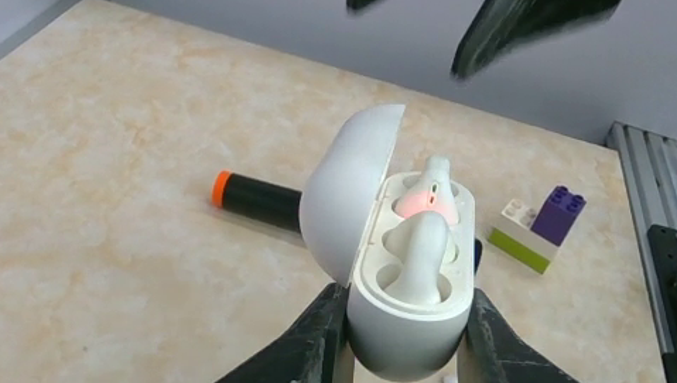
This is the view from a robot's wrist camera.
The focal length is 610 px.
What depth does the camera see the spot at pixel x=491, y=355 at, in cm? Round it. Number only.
9
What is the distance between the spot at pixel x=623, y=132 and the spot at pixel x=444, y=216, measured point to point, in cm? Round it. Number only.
78
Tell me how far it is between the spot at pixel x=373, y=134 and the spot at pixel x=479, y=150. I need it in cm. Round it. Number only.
60
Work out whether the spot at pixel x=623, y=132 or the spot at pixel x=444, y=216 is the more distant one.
spot at pixel x=623, y=132
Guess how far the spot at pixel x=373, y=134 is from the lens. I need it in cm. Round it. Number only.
14
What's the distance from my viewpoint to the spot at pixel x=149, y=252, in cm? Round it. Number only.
52
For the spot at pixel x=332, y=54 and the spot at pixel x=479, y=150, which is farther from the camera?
spot at pixel x=332, y=54
